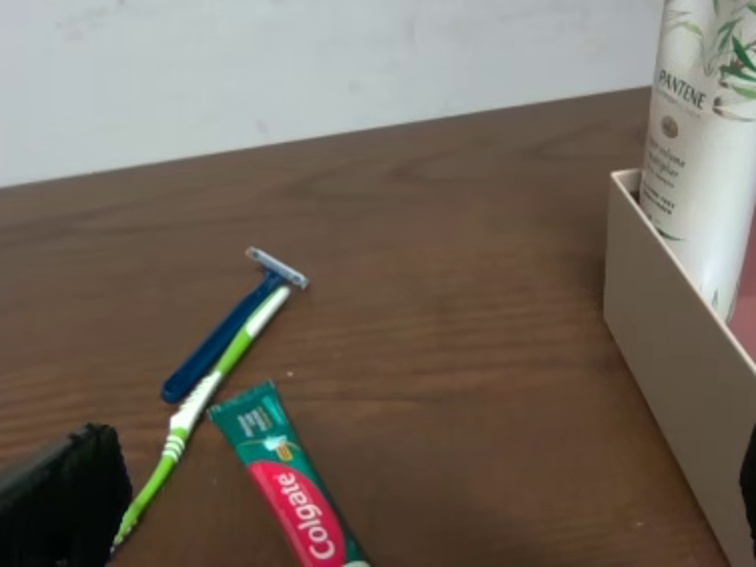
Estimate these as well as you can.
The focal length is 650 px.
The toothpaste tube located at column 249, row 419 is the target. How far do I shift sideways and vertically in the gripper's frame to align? It's 8.1 cm to the left and 15.1 cm down in the gripper's frame.
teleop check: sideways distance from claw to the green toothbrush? 11.4 cm to the left, approximately.
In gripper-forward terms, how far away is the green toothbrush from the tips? 17.6 cm from the fingertips.
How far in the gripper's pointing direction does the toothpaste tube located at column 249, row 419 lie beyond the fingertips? Approx. 16.9 cm.
